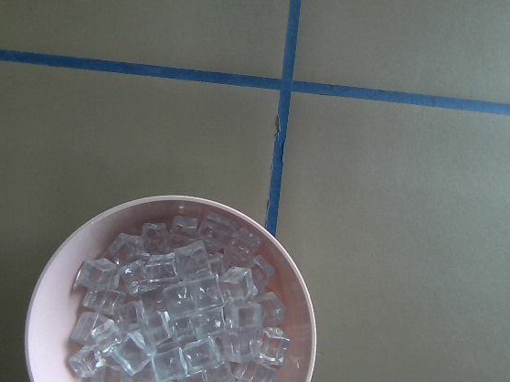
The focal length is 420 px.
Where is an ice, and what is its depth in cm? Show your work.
Location: (275, 343)
Endpoints: (268, 363), (278, 328)
Span in the image = √((278 − 268)² + (363 − 328)²) = 36 px
Actual span ≈ 2.9 cm
Distance from the camera = focal length × actual span ÷ span in the image = 420 × 2.9 ÷ 36 = 33.8 cm
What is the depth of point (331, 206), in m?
0.395
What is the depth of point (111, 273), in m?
0.339
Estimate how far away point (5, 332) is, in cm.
39.0
